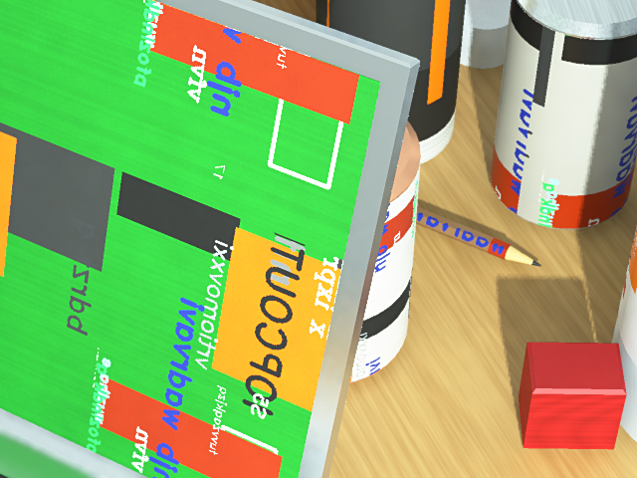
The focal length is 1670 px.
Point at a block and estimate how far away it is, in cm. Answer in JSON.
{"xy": [571, 395], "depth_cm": 66.1}
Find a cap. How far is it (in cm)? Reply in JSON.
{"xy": [485, 33], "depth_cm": 83.6}
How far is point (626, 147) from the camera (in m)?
0.743
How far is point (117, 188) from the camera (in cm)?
60.5
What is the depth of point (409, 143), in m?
0.653
